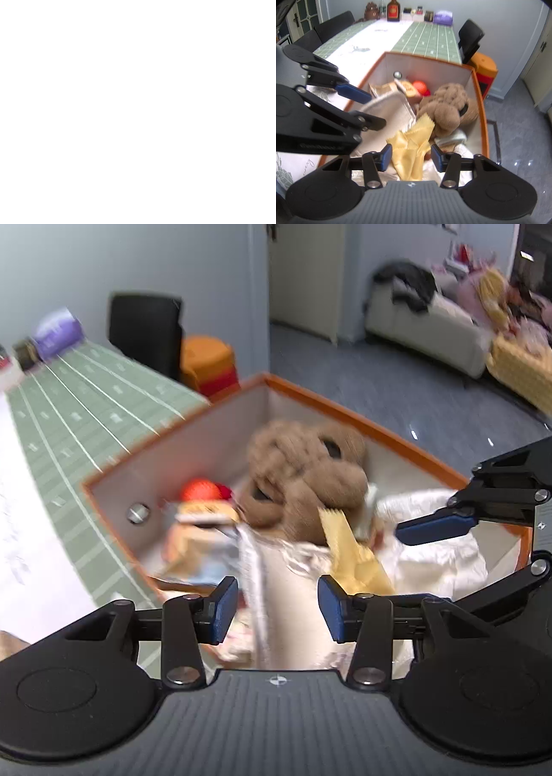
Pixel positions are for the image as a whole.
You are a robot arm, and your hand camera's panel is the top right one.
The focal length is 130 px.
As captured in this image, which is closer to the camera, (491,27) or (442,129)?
(442,129)

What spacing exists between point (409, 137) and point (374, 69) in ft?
0.514

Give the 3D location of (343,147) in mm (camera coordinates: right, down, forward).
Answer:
(-55, 25, 91)

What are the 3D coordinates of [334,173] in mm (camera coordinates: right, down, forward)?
(-44, 33, 58)

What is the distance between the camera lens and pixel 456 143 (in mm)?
222

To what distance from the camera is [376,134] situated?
0.219 metres

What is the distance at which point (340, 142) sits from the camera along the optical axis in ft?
0.280

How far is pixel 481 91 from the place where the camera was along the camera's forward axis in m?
0.999

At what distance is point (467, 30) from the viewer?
0.632 m

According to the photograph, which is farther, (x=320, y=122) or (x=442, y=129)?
(x=442, y=129)

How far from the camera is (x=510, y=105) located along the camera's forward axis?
4.567 feet

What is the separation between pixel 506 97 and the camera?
1.465 m

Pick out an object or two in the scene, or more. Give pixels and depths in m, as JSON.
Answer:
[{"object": "plush toy", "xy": [448, 106], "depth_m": 0.207}, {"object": "yellow cloth", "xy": [412, 146], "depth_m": 0.178}, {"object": "orange-rimmed box", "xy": [482, 110], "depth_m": 0.197}]

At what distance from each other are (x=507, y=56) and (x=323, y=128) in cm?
145.4

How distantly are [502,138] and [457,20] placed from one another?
1.226 m

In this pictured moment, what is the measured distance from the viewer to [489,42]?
0.886 metres

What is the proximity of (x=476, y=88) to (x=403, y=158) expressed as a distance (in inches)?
7.48

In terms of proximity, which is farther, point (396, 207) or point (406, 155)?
point (406, 155)
